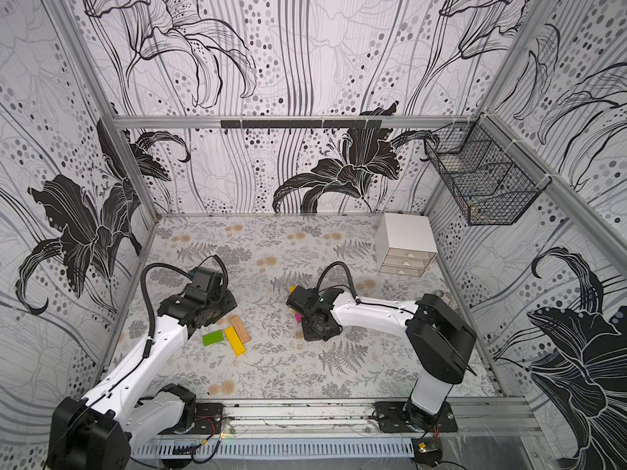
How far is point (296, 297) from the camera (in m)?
0.72
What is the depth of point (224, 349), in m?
0.88
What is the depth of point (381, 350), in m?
0.87
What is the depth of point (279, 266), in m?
1.07
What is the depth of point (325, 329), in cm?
72.9
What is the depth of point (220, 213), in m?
1.28
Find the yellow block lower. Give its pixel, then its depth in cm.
(238, 348), 86.7 cm
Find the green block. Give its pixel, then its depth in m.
(209, 338), 0.899 m
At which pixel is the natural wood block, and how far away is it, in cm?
(236, 322), 91.7 cm
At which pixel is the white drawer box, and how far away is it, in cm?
(408, 248), 92.6 cm
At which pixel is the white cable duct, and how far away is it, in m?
(281, 447), 0.715 m
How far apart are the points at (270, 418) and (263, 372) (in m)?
0.11
